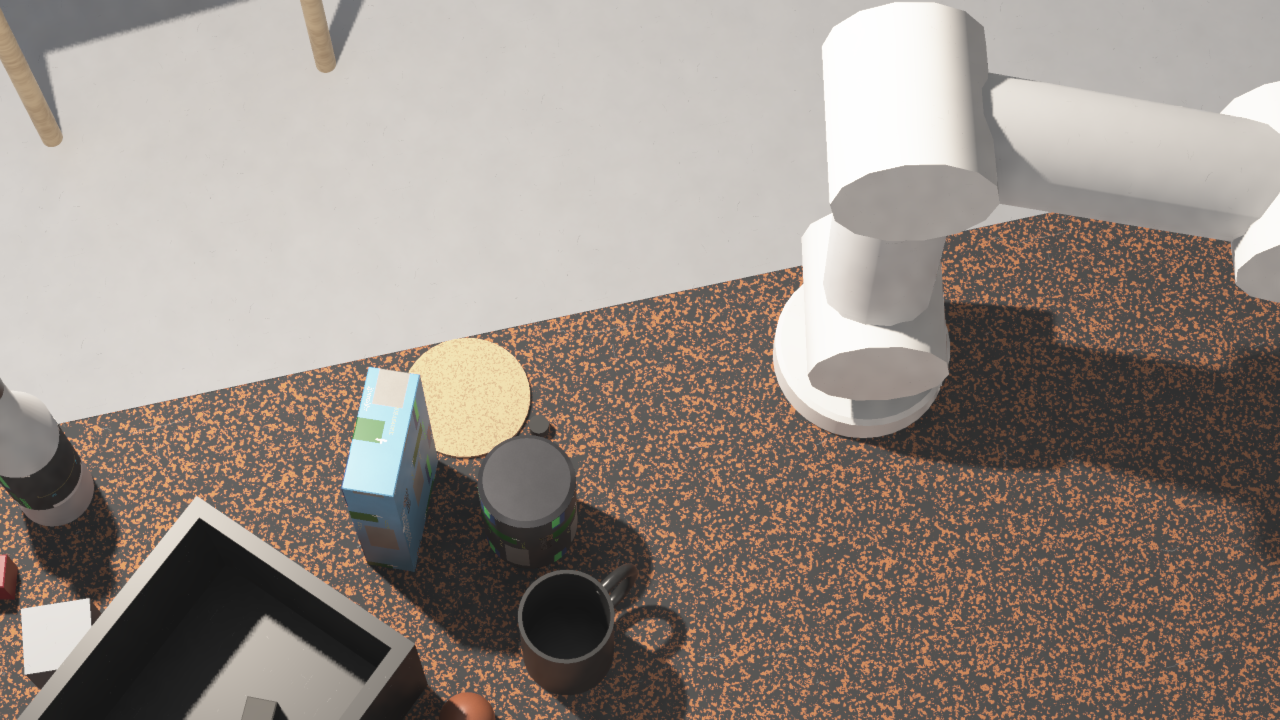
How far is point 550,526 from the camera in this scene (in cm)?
155.5

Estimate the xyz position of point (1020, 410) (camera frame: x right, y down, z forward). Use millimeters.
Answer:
(312, 41, 1701)

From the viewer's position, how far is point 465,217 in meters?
2.76

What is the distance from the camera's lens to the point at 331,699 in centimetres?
159.5

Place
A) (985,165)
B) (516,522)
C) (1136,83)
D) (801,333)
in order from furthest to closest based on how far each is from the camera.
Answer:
(1136,83) > (801,333) > (516,522) > (985,165)

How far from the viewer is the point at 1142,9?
2.90 metres

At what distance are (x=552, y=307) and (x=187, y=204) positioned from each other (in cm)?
50.9

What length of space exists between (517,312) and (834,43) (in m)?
1.40

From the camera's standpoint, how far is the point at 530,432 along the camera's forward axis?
5.522 feet

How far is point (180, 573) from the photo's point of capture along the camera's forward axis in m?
1.56

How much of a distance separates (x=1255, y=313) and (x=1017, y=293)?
0.655 ft

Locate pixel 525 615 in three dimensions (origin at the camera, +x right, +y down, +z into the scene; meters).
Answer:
(-0.086, 0.192, 1.559)

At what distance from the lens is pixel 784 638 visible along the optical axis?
1.62 metres

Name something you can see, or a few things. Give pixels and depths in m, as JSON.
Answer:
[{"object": "cap", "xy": [539, 426], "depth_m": 1.676}, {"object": "coaster", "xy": [472, 395], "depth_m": 1.694}]

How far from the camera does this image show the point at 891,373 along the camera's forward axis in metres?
1.59

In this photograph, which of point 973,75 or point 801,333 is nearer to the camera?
point 973,75

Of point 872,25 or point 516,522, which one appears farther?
point 516,522

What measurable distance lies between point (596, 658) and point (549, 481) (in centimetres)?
13.6
